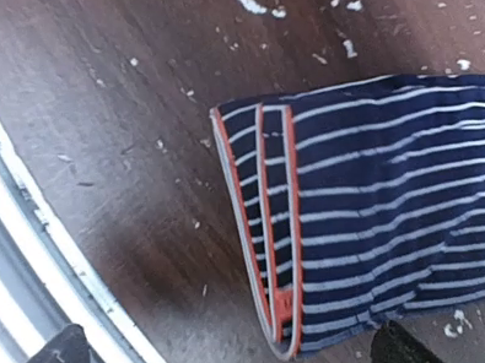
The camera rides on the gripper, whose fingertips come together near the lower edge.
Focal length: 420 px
How far forward along the gripper's axis does the striped cloth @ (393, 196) sit relative to the gripper's fingertips? Use cm.
3.9
The striped cloth — how much sideways and how much up or down to line up? Use cm. Use signs: + is right and up.
5.0, 1.9
